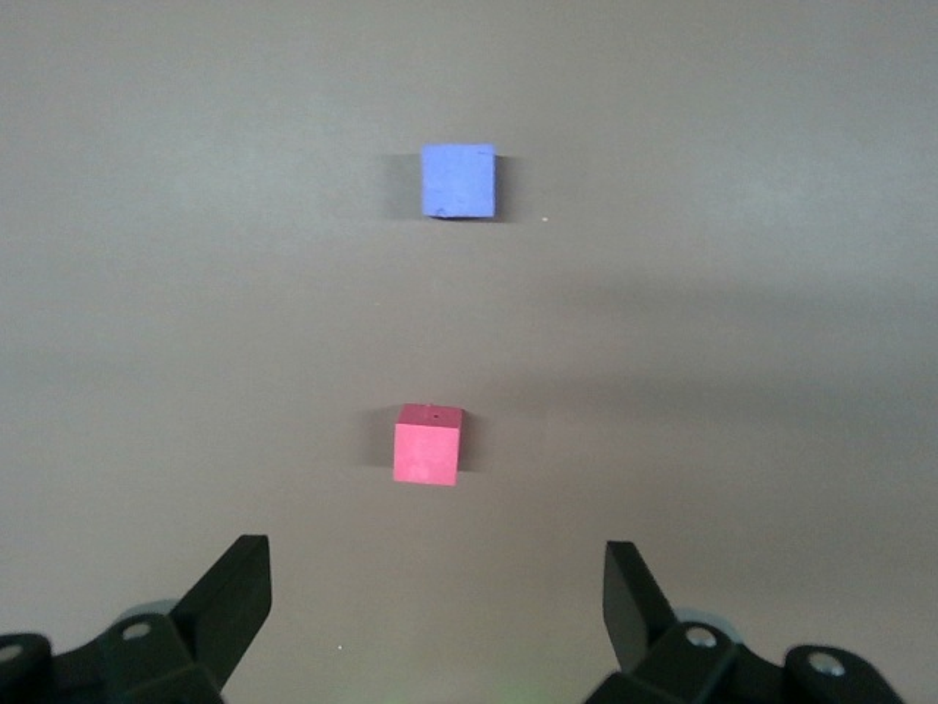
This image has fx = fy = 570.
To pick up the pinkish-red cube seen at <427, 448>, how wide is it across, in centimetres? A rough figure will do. 6 cm
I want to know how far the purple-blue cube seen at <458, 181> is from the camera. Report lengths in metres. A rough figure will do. 0.48 m
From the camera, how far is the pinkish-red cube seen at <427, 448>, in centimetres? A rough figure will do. 54 cm
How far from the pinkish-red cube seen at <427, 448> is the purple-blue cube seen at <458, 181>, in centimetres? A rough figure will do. 24 cm
